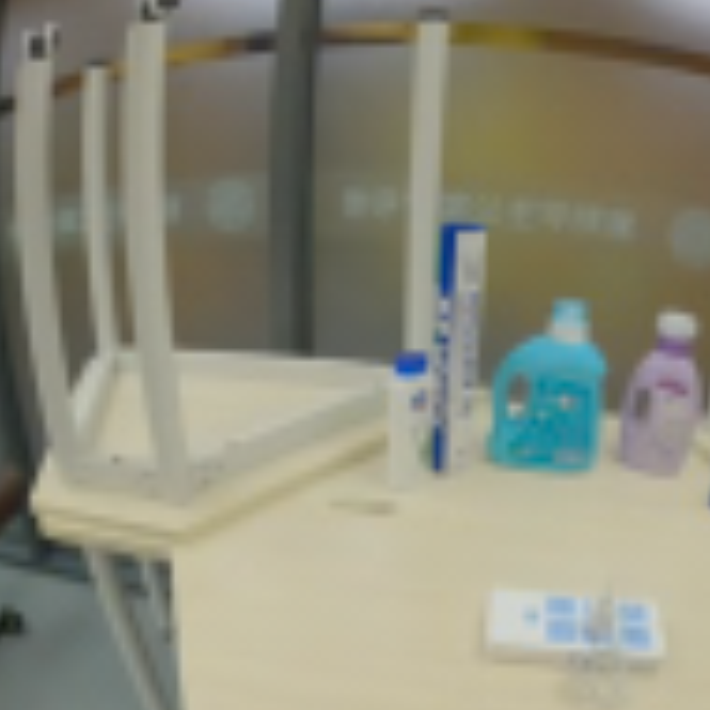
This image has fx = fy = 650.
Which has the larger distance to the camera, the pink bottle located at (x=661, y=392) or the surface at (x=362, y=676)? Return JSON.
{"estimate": "pink bottle located at (x=661, y=392)"}
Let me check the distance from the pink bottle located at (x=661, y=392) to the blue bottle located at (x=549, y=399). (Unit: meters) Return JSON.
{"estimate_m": 0.187}
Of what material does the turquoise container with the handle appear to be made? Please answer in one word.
Plastic
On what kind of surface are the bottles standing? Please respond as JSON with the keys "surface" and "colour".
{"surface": "table", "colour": "pale beige"}
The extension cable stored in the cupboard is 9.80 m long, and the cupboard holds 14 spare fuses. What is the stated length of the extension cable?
9.80 m
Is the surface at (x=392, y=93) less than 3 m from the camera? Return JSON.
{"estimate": true}
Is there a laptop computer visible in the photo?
No, there is not.
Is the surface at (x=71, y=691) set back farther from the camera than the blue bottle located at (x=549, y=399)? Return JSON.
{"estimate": true}
